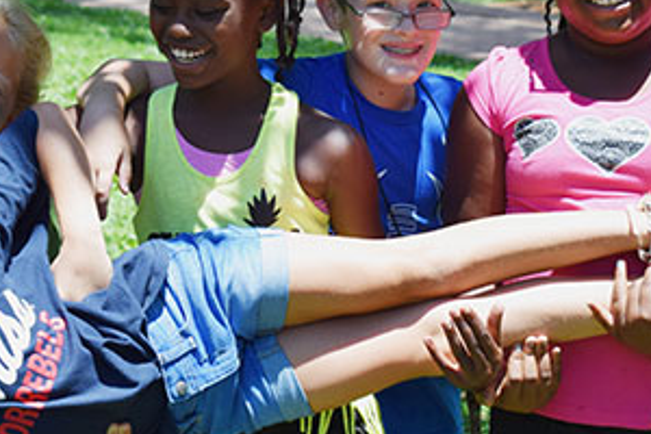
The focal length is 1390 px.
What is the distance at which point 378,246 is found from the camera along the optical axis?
243 centimetres

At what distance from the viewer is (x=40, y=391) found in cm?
226

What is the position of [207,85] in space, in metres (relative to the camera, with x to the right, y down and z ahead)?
(-0.23, -0.25, 2.68)

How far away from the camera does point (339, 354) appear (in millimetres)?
2411

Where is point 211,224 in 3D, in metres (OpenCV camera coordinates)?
(-0.21, 0.01, 2.55)

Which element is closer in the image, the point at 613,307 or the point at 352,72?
the point at 613,307

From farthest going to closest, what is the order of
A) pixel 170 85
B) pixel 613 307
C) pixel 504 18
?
pixel 504 18
pixel 170 85
pixel 613 307

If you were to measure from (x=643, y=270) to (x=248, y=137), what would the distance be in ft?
2.50

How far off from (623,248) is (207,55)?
86 centimetres

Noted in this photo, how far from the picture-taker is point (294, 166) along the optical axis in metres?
2.58

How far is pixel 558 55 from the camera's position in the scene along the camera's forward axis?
2.60 metres

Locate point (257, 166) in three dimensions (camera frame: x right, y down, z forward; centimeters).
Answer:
(-13, -9, 258)

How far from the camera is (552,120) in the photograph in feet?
8.22

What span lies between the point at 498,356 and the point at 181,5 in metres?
0.90

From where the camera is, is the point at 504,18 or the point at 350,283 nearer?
the point at 350,283

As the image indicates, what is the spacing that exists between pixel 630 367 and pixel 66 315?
0.99m

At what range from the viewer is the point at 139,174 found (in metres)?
2.72

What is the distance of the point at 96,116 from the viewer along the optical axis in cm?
265

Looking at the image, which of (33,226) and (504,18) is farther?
(504,18)

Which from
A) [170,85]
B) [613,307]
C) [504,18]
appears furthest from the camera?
[504,18]

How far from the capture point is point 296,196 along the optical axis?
8.44 ft

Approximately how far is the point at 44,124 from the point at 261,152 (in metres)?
0.40

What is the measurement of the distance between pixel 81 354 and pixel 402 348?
0.55 m
